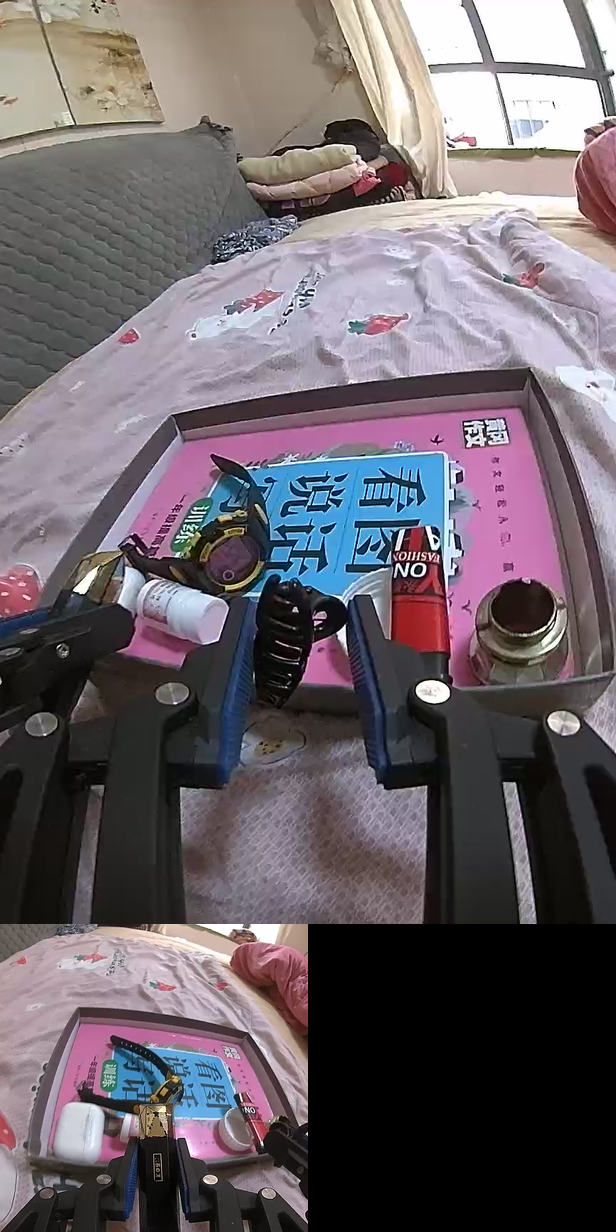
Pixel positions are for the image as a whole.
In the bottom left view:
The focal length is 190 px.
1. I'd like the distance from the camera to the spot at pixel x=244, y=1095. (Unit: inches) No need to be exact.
About 8 in from the camera.
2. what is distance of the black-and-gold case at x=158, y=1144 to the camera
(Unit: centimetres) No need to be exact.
Maybe 11 cm.
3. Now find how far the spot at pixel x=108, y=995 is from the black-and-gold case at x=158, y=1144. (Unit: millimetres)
approx 347 mm
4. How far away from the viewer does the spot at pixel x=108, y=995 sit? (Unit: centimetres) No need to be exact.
Approximately 36 cm.
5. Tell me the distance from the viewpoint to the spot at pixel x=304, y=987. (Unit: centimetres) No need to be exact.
Its depth is about 53 cm.
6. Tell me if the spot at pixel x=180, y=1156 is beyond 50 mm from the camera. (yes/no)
yes
